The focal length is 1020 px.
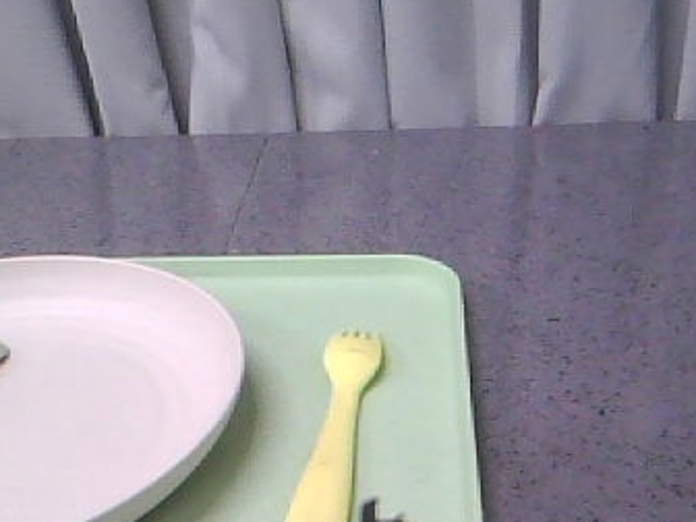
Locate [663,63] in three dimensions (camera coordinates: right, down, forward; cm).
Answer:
(22.0, -13.7, 72.9)

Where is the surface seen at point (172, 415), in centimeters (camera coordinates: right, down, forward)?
(-7.5, 6.6, 43.1)

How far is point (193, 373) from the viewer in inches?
17.72

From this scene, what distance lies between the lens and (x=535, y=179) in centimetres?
65.3

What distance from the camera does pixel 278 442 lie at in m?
0.411

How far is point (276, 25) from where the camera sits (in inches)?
28.79

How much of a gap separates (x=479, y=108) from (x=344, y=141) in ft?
0.331

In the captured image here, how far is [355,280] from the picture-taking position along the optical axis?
1.750 feet

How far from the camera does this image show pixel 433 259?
525 mm

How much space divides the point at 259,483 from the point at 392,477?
5.1 cm

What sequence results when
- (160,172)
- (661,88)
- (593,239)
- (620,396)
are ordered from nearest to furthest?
(620,396) → (593,239) → (160,172) → (661,88)

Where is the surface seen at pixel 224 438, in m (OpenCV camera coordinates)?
(-0.051, 0.073, 0.415)

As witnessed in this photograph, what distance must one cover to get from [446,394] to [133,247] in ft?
0.773

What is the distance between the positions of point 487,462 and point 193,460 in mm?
115

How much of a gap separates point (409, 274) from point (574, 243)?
0.102 meters

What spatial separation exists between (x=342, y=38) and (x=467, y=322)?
30.1cm

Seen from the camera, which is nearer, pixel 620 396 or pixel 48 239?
pixel 620 396

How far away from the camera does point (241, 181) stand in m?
0.676

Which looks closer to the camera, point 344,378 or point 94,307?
point 344,378

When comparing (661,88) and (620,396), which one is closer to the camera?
(620,396)

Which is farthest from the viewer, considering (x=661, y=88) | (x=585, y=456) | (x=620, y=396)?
(x=661, y=88)

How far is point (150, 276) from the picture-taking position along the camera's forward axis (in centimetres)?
48.6

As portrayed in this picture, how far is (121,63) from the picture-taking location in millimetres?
743
